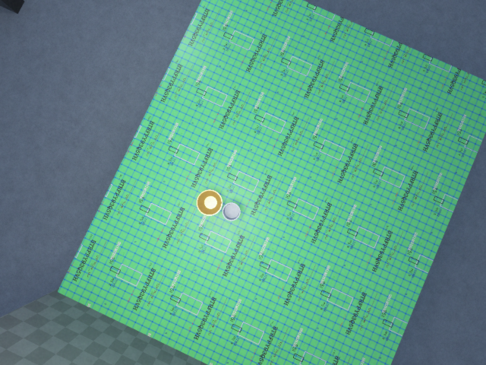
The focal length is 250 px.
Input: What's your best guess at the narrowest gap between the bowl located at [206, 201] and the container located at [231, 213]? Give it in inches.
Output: 0.3
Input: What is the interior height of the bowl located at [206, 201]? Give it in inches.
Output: 1.3
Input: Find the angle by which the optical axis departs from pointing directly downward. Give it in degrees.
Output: 3
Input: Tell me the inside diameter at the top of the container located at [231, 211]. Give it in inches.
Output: 2.1
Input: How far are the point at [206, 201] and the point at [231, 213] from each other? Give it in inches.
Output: 4.0
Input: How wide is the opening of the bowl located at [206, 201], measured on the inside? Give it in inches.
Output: 3.3
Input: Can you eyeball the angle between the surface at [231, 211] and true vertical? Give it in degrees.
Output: 90
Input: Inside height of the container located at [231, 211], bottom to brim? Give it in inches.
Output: 1.9
